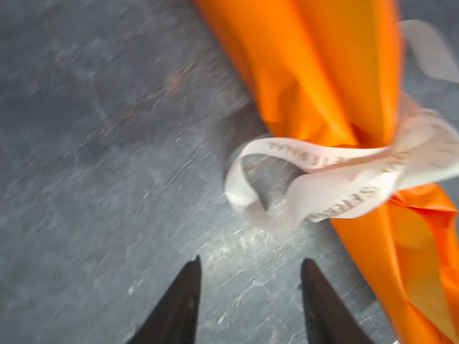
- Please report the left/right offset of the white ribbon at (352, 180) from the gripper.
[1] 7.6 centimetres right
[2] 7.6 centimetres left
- 1
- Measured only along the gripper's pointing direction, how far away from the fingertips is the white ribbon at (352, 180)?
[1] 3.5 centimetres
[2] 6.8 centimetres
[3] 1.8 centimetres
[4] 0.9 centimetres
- 2
